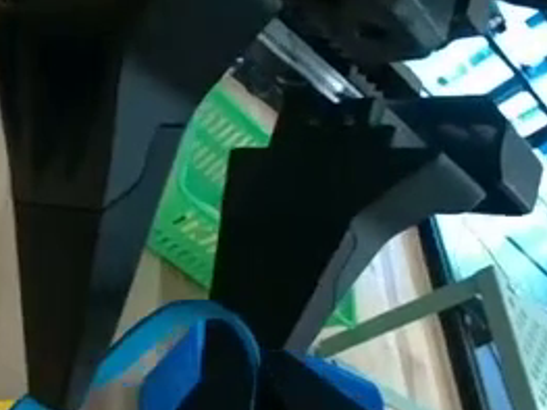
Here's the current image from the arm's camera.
### How far apart, point to point, are the spot at (59, 404) and the spot at (136, 11), in inches? Tell me briefly.
Just about 2.5 inches.

### Depth to the spot at (539, 34), please. In inches, please. Tell me briefly.
147.6 inches or so.

### Depth of the spot at (109, 317) from the viewer, in inches? Tell me briefly.
Around 4.2 inches.

